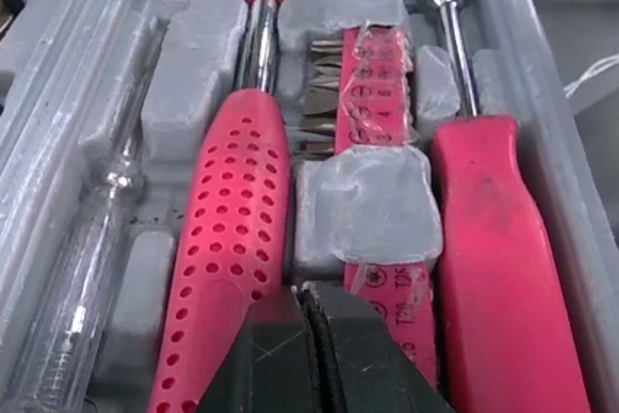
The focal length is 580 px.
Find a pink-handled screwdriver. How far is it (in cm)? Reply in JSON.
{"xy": [506, 290], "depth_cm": 9.9}
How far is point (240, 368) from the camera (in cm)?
7.0
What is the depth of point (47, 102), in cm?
13.4
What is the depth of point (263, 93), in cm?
13.9
